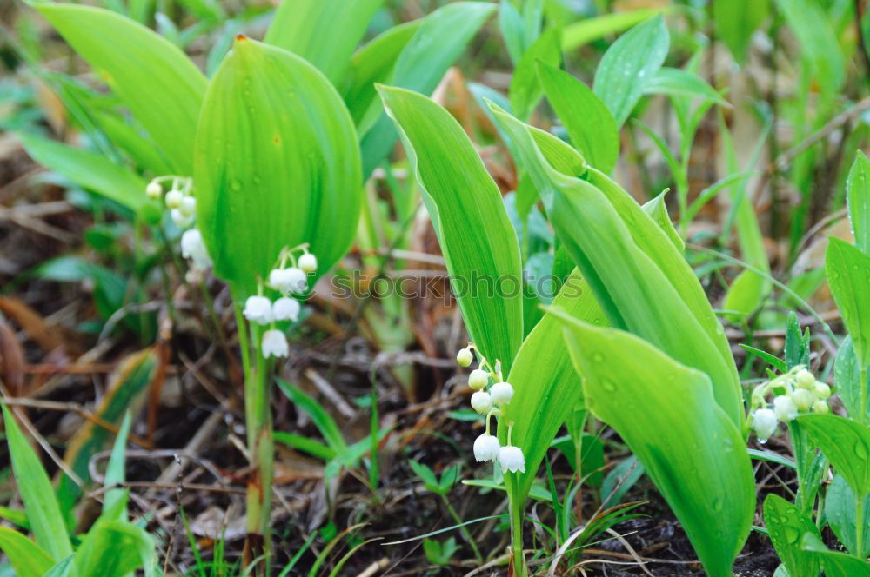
(1) Please determine how far apart the green leaf at 465,222 and the clump of white flowers at 491,409 are. Answer in a sentence.
Solution: The green leaf at 465,222 and the clump of white flowers at 491,409 are 0.076 m apart.
(2) Does the surface at 634,69 appear deeper in the image than the clump of white flowers at 491,409?
Solution: Yes
(3) If you stretched a string from the surface at 161,60 straight to the surface at 698,438, how long would it be? Answer in a sentence.
Solution: Taking depth into account, the surface at 161,60 and the surface at 698,438 are 0.303 m apart.
(4) How much farther off is the surface at 161,60 than the surface at 698,438? Answer in a sentence.
Solution: Behind the surface at 698,438, at a greater camera distance, sits the surface at 161,60, by 0.148 m.
(5) Can you tell how far the green leaf at 465,222 is from the camera? Answer in a sentence.
Solution: The green leaf at 465,222 appears at a camera distance of 0.454 m.
(6) What's the camera's distance to the surface at 227,128? Answer in a sentence.
Solution: The distance from the camera to the surface at 227,128 comes out to 0.498 m.
(7) Give me the direct distance from the surface at 634,69 to the surface at 227,128. Answer in a sentence.
Solution: Taking depth into account, the surface at 634,69 and the surface at 227,128 are 0.196 m apart.
